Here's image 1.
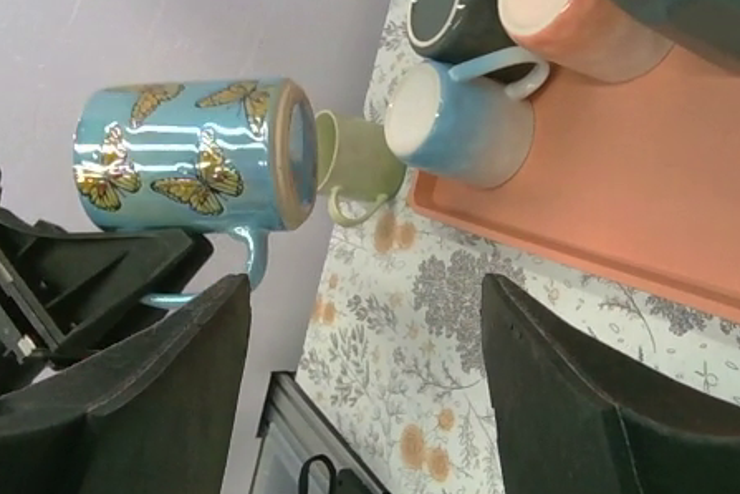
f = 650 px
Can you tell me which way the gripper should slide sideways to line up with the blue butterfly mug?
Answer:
Left
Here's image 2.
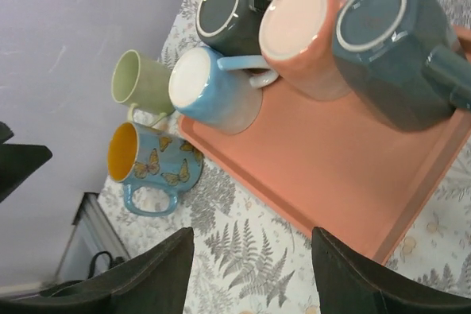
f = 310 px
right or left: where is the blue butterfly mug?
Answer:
Left
